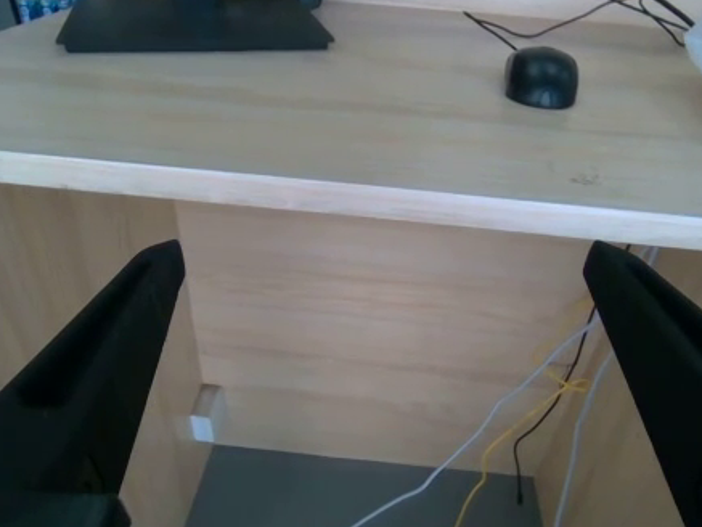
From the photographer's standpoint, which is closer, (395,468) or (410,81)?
(410,81)

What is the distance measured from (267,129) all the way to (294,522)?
921 mm

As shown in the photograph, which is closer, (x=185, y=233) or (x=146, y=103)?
(x=146, y=103)

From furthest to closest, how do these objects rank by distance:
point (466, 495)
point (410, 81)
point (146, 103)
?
point (466, 495) → point (410, 81) → point (146, 103)

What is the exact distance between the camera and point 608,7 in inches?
23.68

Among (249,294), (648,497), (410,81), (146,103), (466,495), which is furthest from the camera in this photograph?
(466,495)

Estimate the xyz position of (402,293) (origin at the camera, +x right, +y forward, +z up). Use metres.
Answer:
(0.079, 0.836, -0.048)

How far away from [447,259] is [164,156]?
23.86 inches

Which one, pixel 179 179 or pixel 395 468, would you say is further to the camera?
pixel 395 468

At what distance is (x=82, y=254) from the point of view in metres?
0.527

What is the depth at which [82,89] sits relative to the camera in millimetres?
308

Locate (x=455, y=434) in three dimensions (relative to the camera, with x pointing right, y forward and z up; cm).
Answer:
(20.5, 103.1, -34.1)

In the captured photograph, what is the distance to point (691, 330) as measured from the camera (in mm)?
101

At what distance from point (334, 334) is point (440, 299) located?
194 millimetres

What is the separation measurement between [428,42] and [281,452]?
0.886 metres

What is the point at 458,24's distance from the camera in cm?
54.6

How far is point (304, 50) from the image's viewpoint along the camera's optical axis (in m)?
0.425

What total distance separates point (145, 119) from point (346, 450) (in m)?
0.946

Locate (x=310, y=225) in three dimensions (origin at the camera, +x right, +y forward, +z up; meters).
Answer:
(-0.062, 0.778, 0.055)

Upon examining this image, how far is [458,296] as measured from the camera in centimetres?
83.2

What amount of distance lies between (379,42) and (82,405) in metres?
0.443

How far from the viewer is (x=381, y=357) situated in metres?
0.923

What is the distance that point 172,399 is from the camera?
2.799 feet
